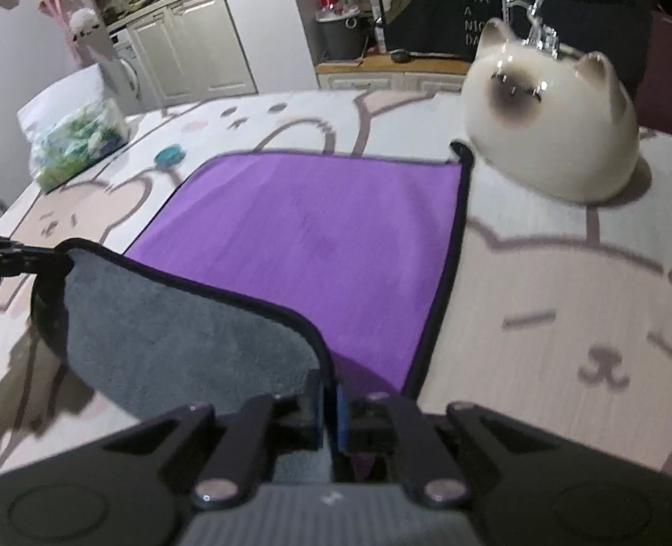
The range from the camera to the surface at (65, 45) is 30 in.
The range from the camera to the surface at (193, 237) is 13 in.
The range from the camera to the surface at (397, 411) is 3 in.
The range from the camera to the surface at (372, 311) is 9 in.
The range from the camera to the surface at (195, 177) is 16 in.
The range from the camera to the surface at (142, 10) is 75 in.
